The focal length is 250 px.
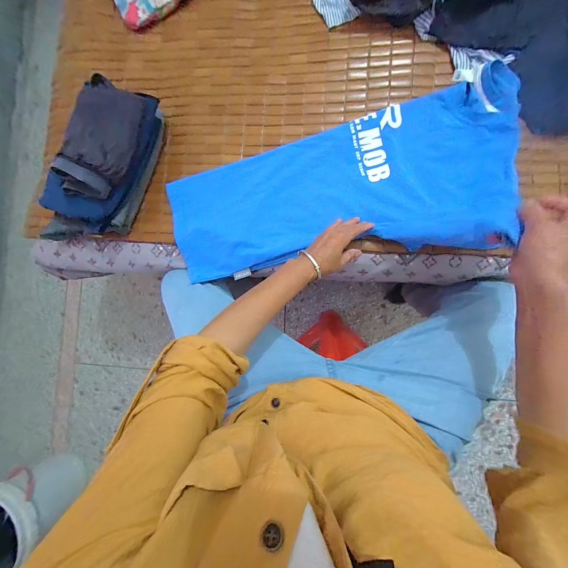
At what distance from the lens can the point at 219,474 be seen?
0.596 ft

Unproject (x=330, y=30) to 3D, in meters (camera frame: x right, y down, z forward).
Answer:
(0.096, -0.521, 0.513)

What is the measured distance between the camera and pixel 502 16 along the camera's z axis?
431 mm

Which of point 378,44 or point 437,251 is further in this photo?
point 378,44

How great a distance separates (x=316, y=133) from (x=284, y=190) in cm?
12.9

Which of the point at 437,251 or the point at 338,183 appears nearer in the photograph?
the point at 437,251

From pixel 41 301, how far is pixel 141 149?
108.7 cm

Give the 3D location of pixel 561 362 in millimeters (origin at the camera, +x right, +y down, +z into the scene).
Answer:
(289, 82, 261)

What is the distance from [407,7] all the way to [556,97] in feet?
1.03

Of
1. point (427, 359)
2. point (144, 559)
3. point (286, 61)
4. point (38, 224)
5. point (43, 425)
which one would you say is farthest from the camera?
point (43, 425)

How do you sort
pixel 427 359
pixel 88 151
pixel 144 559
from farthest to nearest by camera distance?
1. pixel 88 151
2. pixel 427 359
3. pixel 144 559

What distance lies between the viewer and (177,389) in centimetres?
25.0

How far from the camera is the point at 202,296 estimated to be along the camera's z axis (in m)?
0.51

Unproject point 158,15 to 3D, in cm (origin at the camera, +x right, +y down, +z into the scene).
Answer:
(-27.4, -58.8, 54.8)

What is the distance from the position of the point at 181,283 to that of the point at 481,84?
65.7 centimetres

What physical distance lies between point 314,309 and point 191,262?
1.735 feet

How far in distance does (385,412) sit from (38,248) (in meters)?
0.79

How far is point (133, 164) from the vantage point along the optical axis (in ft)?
1.59

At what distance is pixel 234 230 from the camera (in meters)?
0.52

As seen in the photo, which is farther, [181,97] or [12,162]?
[12,162]

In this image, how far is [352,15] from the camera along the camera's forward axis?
0.51m

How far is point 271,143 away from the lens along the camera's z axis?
522mm

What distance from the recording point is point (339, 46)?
514 millimetres
